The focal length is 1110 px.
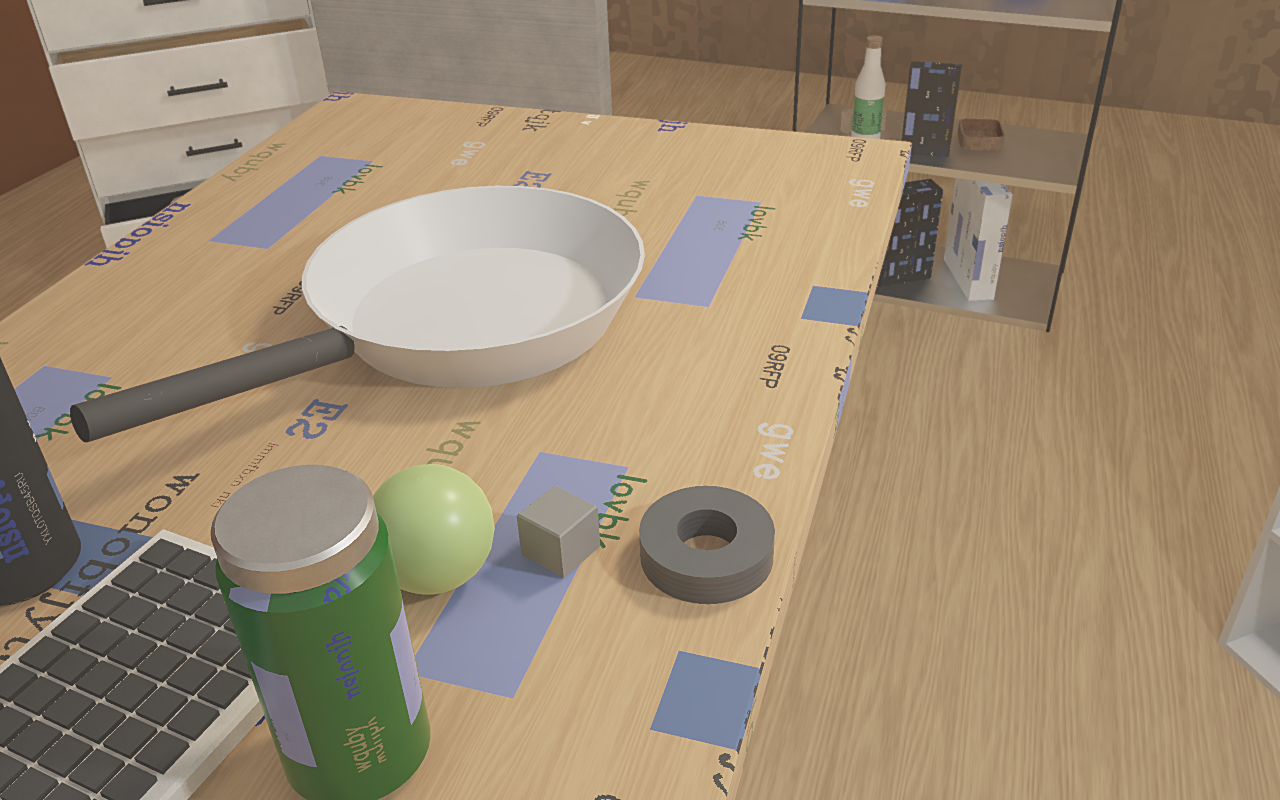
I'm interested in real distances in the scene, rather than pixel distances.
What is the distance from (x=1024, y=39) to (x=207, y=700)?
3.383 meters

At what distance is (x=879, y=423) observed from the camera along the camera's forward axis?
2.119 metres

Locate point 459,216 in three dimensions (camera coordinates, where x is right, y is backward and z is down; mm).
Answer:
(-143, -883, -145)

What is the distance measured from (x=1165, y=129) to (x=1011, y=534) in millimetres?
1909

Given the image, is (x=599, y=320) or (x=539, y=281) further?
(x=539, y=281)

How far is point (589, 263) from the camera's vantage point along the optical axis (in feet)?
2.802

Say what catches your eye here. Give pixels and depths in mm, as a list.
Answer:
- jar (323,630): 414 mm

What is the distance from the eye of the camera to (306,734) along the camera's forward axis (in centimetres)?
44.6

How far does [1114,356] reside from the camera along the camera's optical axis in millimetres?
2278

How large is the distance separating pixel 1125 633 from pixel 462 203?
1.283 m

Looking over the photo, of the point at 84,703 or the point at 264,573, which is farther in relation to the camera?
the point at 84,703

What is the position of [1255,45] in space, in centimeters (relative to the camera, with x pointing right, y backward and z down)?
(172.7, -312.6, -99.5)

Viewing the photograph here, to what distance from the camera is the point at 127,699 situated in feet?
1.677

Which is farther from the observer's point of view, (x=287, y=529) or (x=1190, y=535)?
(x=1190, y=535)

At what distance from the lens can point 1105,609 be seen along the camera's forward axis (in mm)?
1717

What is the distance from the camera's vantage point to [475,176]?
101.0 centimetres

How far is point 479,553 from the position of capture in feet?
1.840

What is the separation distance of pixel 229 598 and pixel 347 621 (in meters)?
0.044
